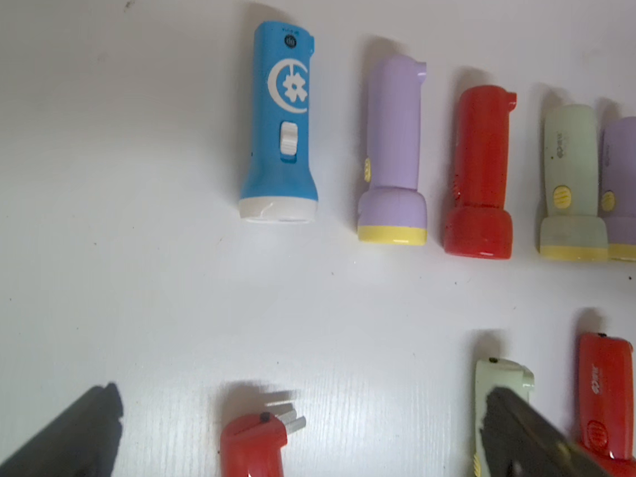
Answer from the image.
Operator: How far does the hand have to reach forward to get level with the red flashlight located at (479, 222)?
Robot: 16.6 cm
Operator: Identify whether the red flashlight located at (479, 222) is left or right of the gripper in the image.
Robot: right
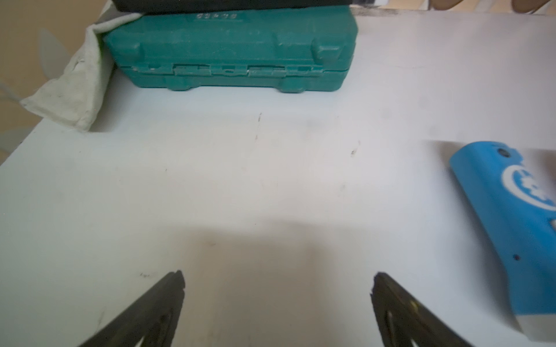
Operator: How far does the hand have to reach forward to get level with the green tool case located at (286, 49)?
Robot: 14.3 cm
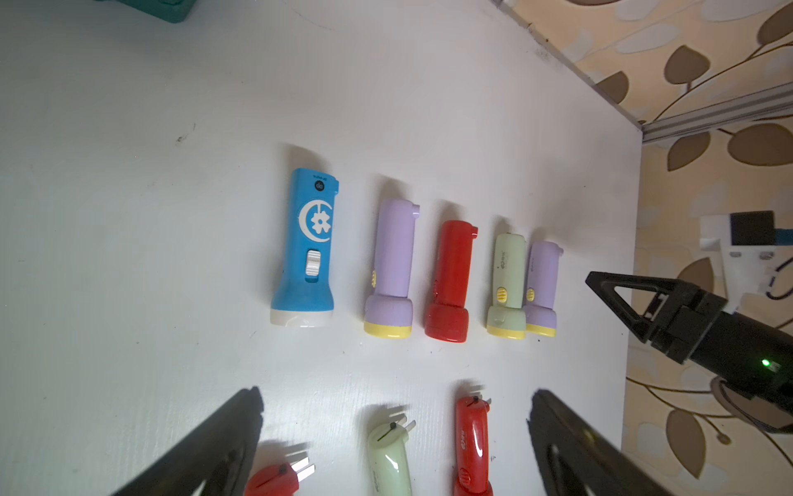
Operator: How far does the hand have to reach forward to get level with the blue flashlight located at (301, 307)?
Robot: 10.0 cm
